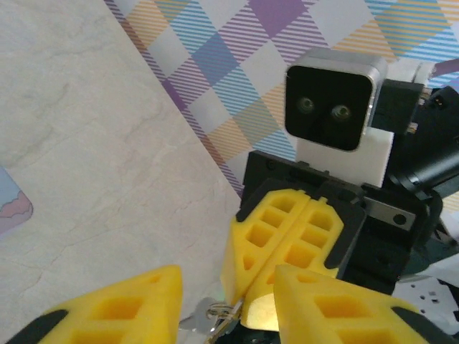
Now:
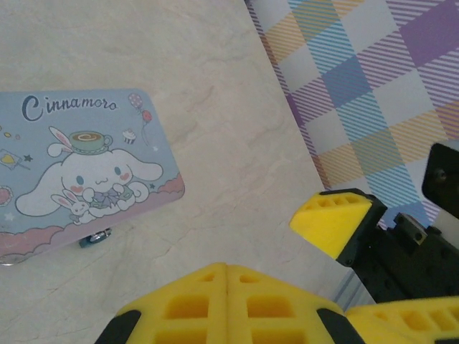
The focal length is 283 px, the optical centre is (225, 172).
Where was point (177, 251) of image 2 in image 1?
[53, 274]
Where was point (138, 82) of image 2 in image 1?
out of view
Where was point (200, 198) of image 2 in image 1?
[73, 210]
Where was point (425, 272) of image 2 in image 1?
moved
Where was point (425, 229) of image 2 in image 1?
moved
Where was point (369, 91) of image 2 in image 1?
[237, 65]
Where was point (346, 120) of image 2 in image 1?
[224, 96]
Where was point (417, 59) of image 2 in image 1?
[269, 31]
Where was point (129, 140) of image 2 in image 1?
out of view
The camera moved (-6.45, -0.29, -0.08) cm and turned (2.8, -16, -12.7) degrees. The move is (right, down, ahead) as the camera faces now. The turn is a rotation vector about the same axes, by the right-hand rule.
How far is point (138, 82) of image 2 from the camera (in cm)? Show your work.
In image 1: out of view, so can't triangulate
Estimated depth ~ 40.4 cm
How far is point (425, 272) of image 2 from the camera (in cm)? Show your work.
In image 1: it moved, so can't triangulate
Estimated depth ~ 18.0 cm
